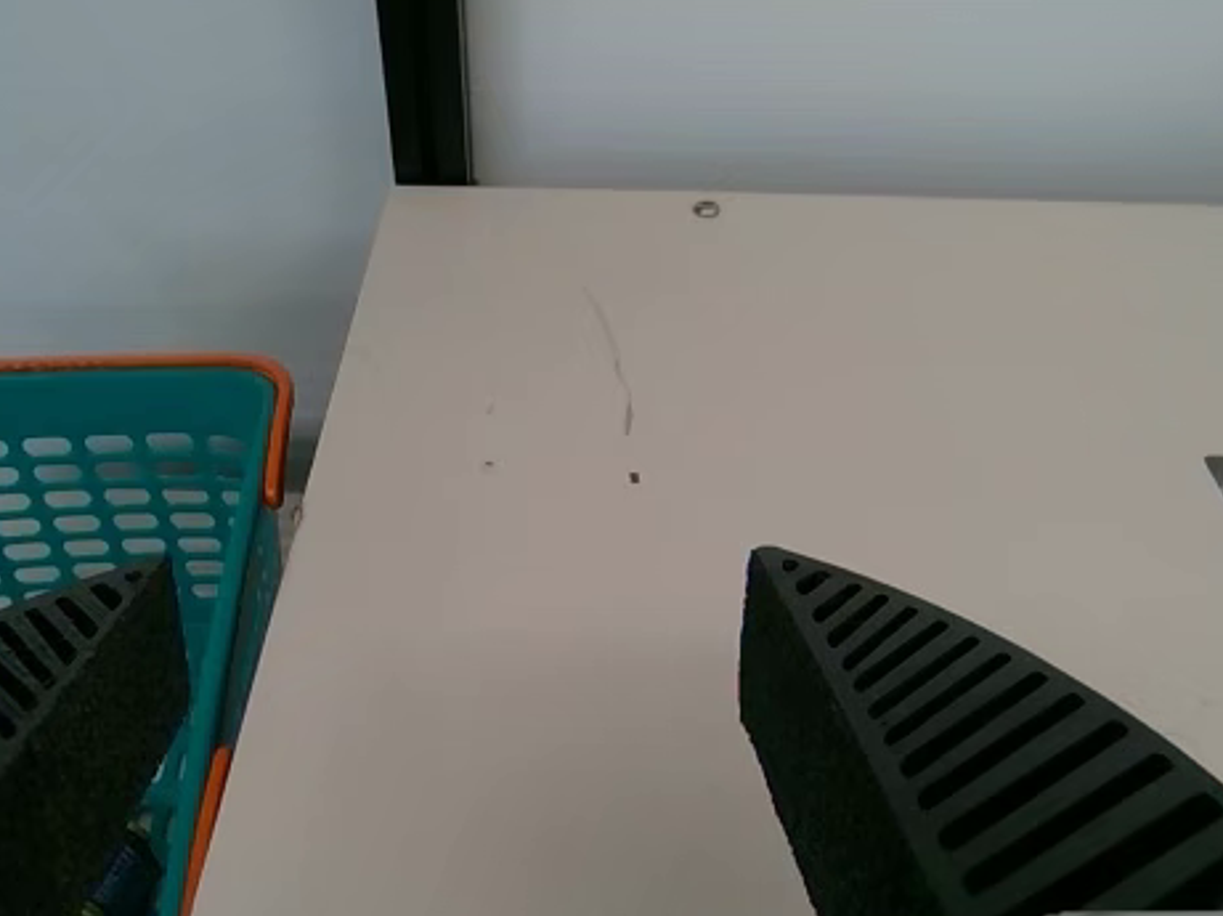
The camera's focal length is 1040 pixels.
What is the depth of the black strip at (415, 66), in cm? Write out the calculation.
Physical span ≈ 4.1 cm
Opposite edges: (384, 68), (466, 63)
Apparent span = √((466 − 384)² + (68 − 63)²) = 82 px
Distance = focal length × physical span / apparent span = 1040 × 4.1 / 82 = 52.0 cm
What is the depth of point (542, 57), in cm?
54.8
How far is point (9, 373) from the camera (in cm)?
53.3
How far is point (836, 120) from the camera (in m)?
0.564
